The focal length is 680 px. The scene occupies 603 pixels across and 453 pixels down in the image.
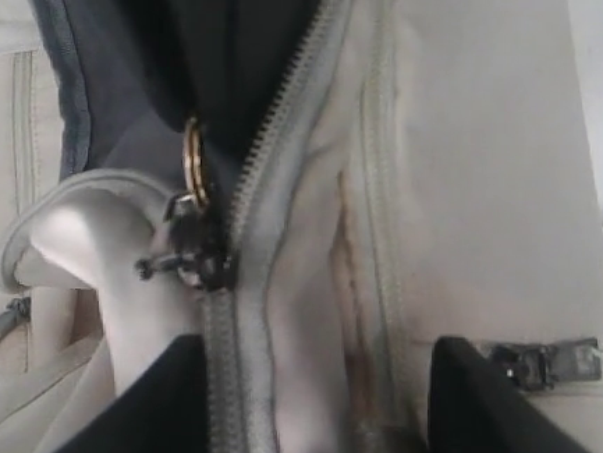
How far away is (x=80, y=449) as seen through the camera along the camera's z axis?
0.083 metres

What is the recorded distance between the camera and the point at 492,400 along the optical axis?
9.3cm

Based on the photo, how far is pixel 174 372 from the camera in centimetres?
10.2

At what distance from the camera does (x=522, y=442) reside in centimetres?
8.3

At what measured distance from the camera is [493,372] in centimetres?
10.1

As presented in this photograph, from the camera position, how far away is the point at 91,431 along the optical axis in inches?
3.45
